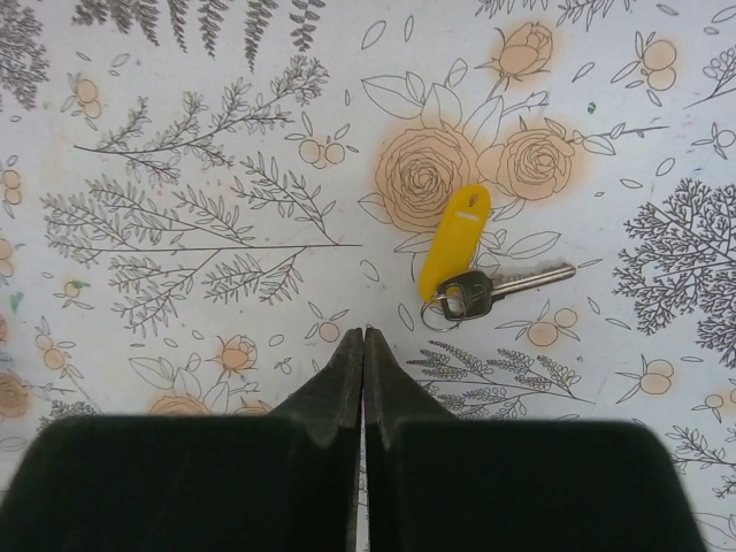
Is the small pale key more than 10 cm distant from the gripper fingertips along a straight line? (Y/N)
N.
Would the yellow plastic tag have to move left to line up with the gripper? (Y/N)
Y.
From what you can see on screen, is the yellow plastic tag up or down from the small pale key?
up
